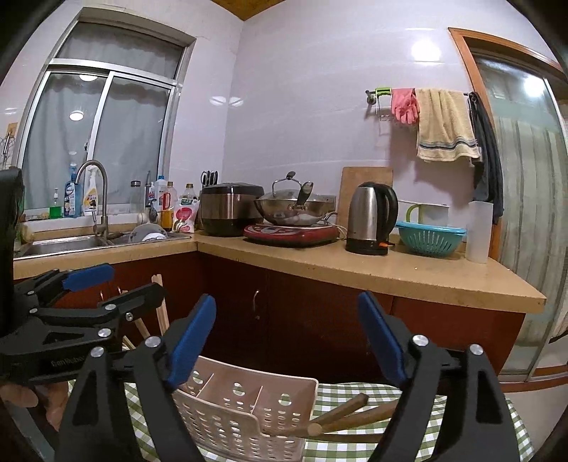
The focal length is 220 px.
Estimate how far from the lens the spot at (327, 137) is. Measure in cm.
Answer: approx. 106.5 cm
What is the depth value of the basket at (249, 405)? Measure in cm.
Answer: approx. 21.8 cm
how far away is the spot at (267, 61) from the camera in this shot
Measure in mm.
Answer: approx. 1234 mm
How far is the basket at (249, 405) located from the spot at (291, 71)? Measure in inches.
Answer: approx. 63.7 in
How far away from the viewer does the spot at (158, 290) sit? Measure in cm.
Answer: approx. 12.8 cm
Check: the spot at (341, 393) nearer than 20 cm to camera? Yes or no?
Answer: no
